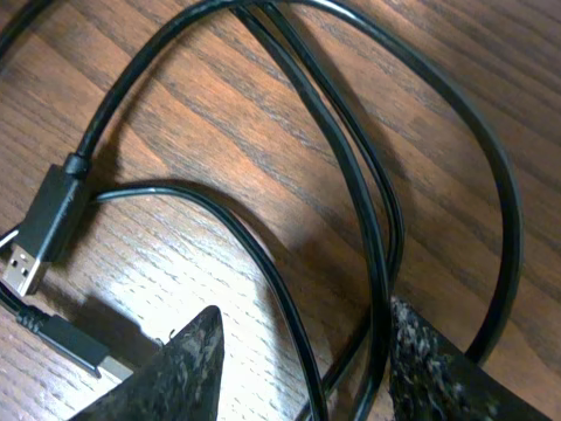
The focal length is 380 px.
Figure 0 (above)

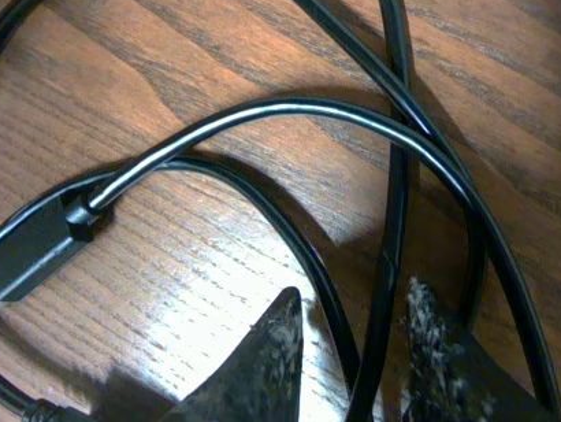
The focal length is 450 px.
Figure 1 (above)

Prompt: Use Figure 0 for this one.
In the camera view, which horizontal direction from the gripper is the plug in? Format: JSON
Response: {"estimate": "left"}

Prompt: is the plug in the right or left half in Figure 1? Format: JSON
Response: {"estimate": "left"}

